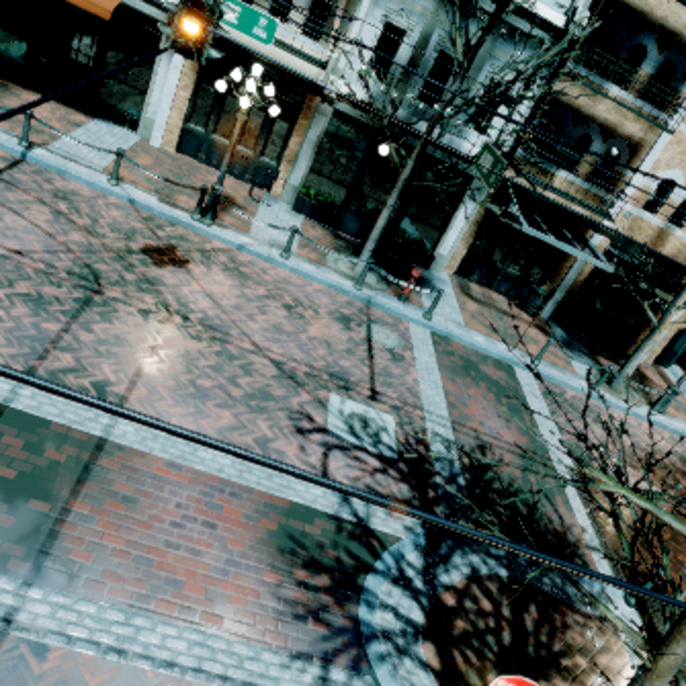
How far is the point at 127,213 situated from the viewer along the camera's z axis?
49.7ft

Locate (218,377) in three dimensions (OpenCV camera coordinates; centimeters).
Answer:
(-213, 65, 1119)

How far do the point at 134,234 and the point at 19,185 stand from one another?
2435 mm

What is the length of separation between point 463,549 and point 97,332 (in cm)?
686

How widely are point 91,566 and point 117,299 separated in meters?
5.96

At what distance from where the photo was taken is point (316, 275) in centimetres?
1647

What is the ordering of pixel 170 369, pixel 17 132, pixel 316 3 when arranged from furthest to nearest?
pixel 316 3
pixel 17 132
pixel 170 369

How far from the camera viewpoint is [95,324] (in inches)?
433

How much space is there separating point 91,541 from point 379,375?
24.9 ft

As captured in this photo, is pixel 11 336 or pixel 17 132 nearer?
pixel 11 336

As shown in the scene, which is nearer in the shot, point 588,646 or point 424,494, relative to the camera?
point 588,646

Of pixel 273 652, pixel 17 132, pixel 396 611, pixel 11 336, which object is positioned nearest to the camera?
pixel 273 652

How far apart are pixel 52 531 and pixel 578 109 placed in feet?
58.5

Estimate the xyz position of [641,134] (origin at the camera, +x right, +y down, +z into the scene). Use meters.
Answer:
(8.66, -5.92, 19.52)

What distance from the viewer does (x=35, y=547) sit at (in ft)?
22.9

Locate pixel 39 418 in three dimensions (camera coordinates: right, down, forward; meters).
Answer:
(-3.99, 1.04, 8.63)

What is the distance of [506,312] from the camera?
20791mm

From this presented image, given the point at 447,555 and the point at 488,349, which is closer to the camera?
the point at 447,555

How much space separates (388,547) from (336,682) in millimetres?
2526

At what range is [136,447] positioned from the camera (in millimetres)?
8923

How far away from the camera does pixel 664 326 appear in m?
18.0

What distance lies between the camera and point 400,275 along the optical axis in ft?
63.4

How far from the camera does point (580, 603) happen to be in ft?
32.5
